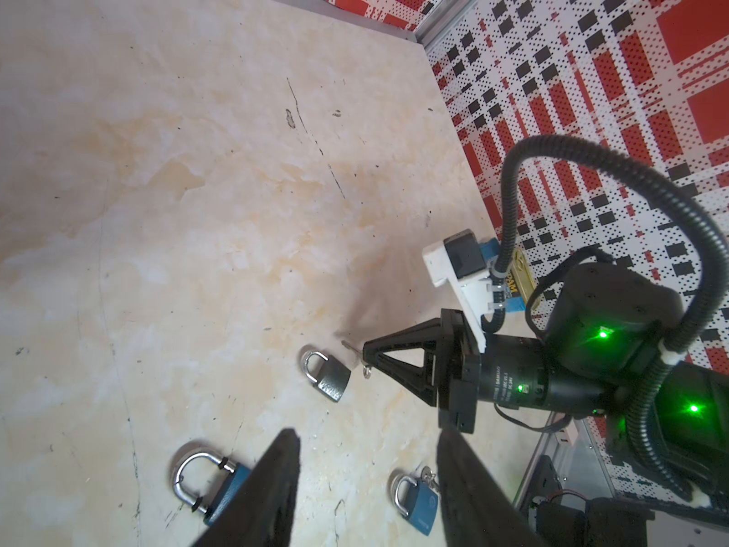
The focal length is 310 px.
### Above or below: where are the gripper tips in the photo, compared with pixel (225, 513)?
above

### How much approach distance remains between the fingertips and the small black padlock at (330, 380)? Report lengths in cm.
15.5

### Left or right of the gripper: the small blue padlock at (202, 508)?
left

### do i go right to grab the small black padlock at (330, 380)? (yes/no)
no

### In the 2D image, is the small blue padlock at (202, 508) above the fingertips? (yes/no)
no

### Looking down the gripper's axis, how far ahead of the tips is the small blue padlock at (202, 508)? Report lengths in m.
0.061

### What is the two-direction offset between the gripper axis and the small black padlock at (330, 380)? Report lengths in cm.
left: 3.3, down: 13.0

